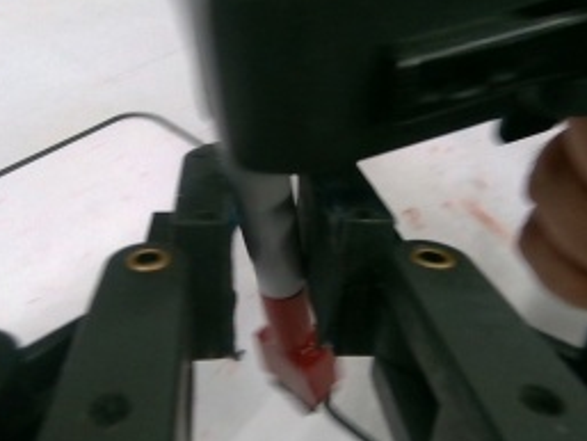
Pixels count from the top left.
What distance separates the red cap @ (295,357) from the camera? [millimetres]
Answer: 99
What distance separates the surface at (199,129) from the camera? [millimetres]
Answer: 276
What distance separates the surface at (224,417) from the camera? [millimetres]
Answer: 161
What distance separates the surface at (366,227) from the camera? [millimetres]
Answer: 76
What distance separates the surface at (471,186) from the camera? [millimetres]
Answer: 307
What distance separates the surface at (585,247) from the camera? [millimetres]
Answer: 122
